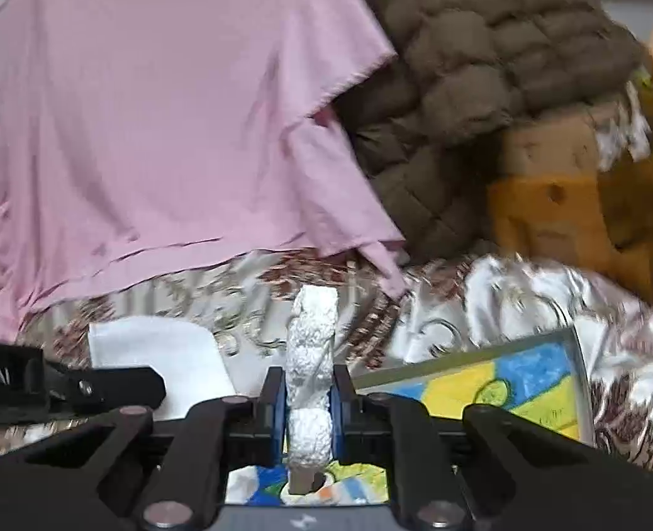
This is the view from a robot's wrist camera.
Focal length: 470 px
Seen from the camera, the flat white panel near 162,364 lies at a depth of 18 cm.
Of the surface at 112,28 and the white textured wad near 311,364, the camera is farther from the surface at 112,28.
Looking through the camera, the surface at 194,195 is about 99 cm away.
The distance between the lens and the surface at 618,337 is 34 cm.
In this image, the depth of the surface at 188,377 is roughly 19 cm.
